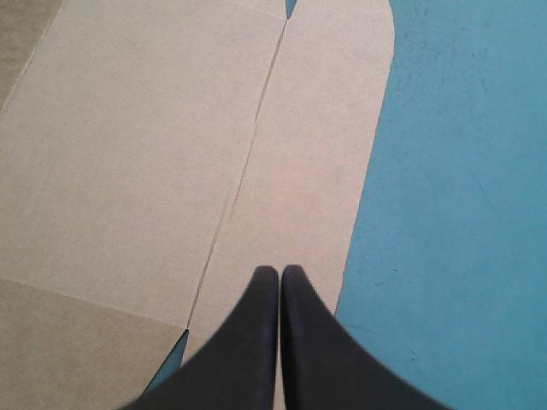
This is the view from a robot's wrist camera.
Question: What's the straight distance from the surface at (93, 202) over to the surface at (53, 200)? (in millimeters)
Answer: About 28 mm.

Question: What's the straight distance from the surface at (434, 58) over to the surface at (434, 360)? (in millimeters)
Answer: About 260 mm.

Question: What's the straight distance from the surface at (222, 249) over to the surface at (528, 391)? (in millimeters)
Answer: About 250 mm.

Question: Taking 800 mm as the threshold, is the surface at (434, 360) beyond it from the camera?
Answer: No.

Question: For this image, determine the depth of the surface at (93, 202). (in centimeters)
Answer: About 32 cm.

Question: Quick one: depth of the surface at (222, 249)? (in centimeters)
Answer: About 32 cm.

